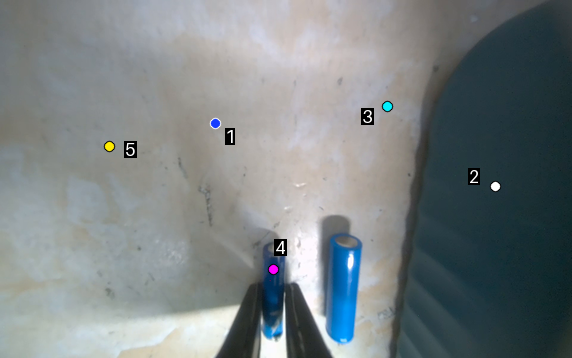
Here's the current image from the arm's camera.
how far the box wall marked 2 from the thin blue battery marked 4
approximately 8.0 centimeters
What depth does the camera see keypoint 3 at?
approximately 8.6 centimeters
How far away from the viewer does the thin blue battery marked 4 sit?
approximately 8.3 centimeters
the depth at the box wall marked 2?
approximately 6.2 centimeters
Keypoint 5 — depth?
approximately 7.3 centimeters
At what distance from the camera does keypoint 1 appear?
approximately 7.7 centimeters
